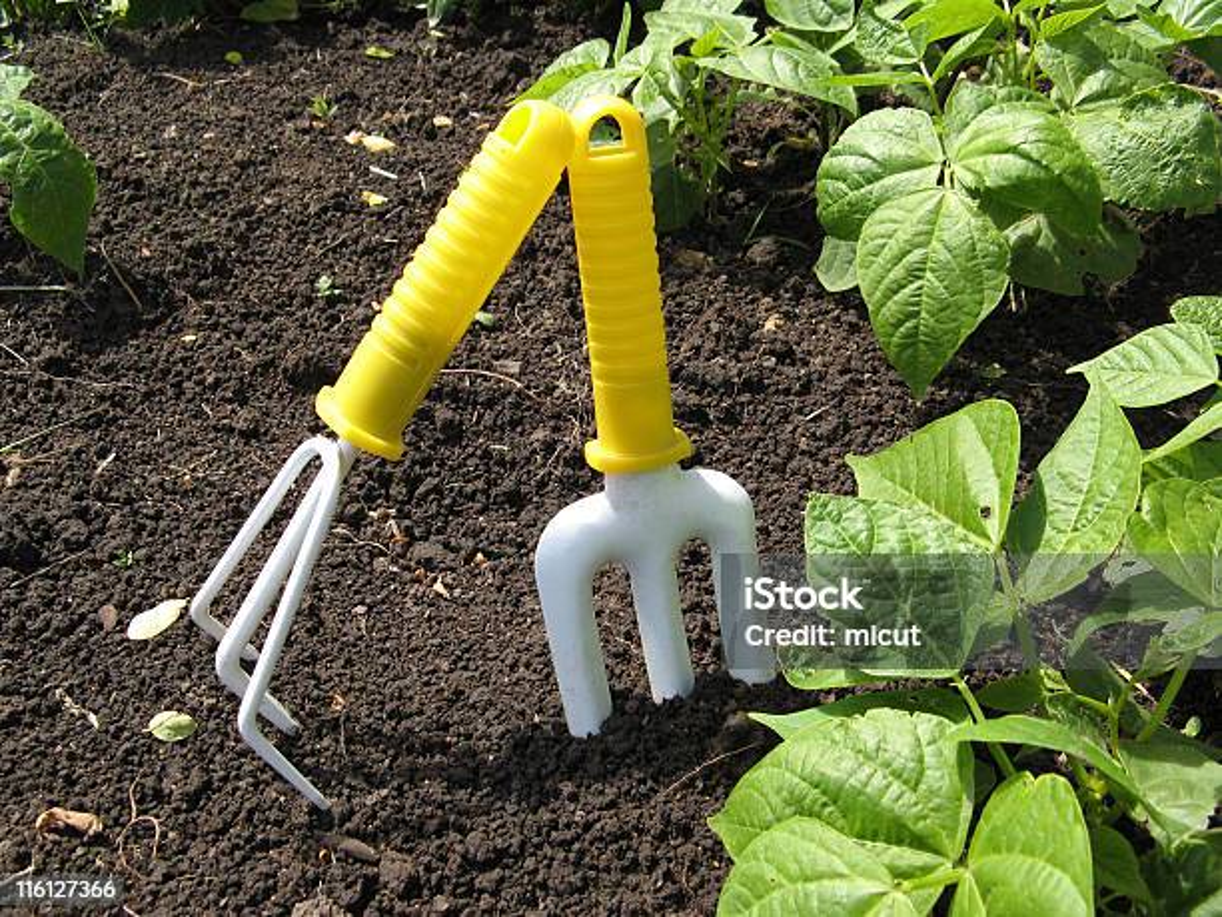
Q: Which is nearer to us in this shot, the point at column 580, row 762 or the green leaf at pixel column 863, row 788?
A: green leaf at pixel column 863, row 788
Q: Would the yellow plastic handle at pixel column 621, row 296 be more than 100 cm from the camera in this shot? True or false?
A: False.
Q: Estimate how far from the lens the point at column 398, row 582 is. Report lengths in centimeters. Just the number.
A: 98.1
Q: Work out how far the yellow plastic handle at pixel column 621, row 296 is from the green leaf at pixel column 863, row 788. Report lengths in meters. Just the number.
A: 0.189
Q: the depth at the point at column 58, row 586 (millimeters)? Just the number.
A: 991
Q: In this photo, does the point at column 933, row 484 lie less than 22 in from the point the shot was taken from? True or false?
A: False.
